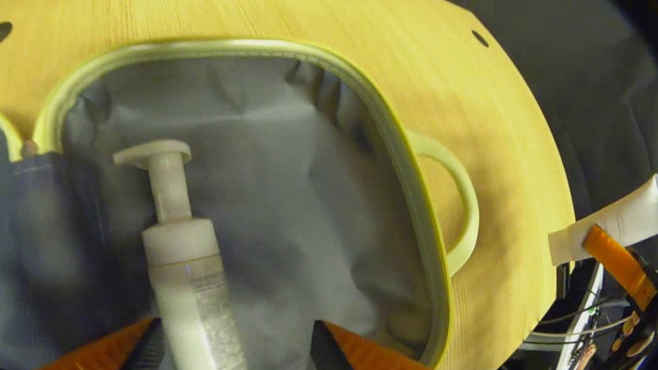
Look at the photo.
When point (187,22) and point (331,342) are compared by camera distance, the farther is point (187,22).
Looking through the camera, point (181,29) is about 25.1 centimeters away.
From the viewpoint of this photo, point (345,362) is 9.8 centimeters away.
